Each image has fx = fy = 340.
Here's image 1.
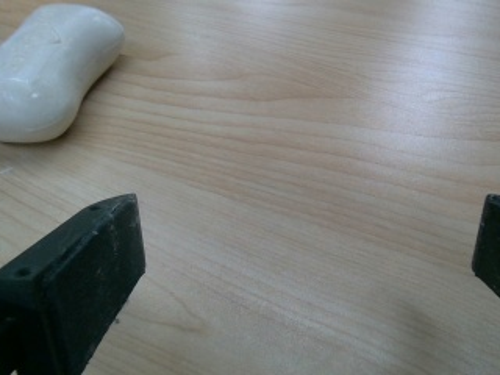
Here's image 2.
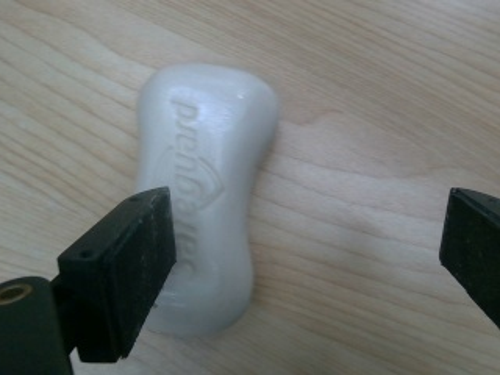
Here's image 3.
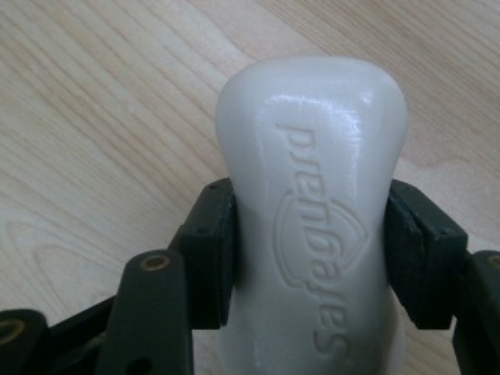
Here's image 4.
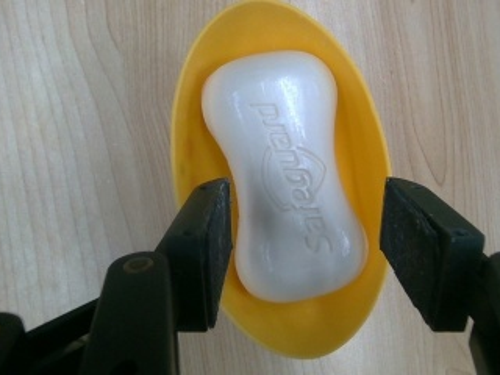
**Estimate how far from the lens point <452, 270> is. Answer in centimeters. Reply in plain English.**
Roughly 6.6 cm.

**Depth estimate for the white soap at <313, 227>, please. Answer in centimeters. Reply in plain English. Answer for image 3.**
About 8.1 cm from the camera.

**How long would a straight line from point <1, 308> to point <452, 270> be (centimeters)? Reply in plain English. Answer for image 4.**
About 20.5 cm, straight-line.

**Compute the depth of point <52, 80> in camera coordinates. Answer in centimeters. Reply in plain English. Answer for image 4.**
Roughly 17.8 cm from the viewpoint.

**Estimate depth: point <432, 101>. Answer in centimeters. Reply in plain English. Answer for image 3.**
Approximately 12.4 cm.

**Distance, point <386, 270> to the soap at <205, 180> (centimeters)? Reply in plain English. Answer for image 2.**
They're about 7.8 cm apart.

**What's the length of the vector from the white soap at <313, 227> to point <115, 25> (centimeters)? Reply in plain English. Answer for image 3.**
The distance is about 12.0 cm.

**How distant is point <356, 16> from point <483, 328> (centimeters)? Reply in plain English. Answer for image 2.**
Best guess: 13.9 cm.

